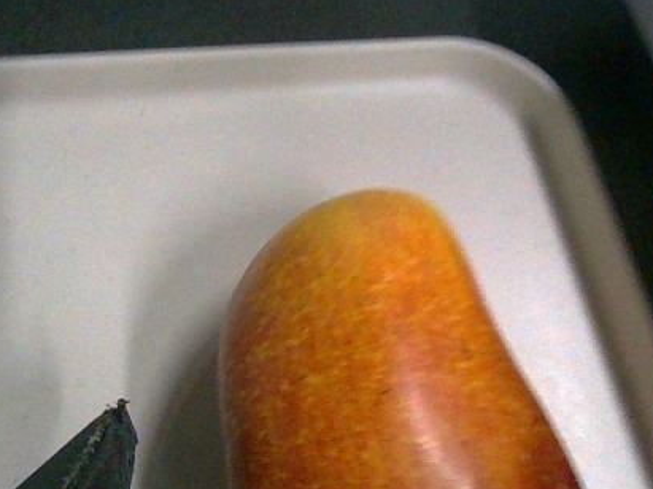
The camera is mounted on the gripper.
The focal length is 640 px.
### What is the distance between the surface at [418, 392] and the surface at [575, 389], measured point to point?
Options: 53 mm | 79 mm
79 mm

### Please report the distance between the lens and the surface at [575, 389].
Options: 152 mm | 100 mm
152 mm

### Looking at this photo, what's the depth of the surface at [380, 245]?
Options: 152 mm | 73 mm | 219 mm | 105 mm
105 mm

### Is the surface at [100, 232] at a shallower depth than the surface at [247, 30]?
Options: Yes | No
Yes

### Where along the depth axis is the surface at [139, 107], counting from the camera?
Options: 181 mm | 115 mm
181 mm

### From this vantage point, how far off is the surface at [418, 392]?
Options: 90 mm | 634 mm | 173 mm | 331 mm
90 mm

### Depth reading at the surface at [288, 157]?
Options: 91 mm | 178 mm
178 mm

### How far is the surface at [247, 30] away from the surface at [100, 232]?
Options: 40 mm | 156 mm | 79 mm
79 mm

